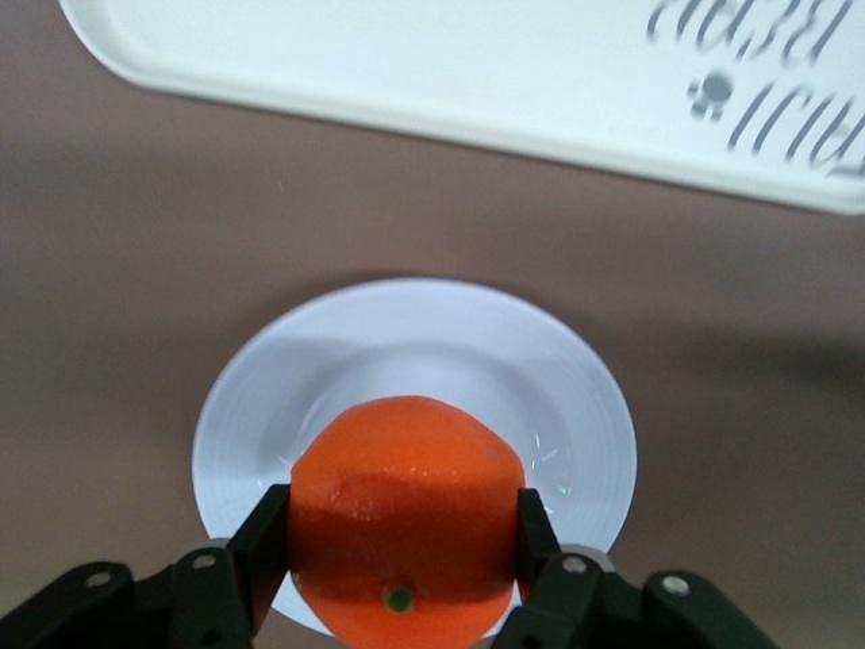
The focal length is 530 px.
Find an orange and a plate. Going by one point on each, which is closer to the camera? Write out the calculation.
Orange: pixel (403, 503), depth ≈ 13.2 cm
Plate: pixel (461, 344), depth ≈ 24.7 cm
Compare the depths: 13.2 < 24.7
Closer to the camera: orange
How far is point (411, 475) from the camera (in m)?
0.134
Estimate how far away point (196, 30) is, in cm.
21.0
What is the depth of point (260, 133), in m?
0.228
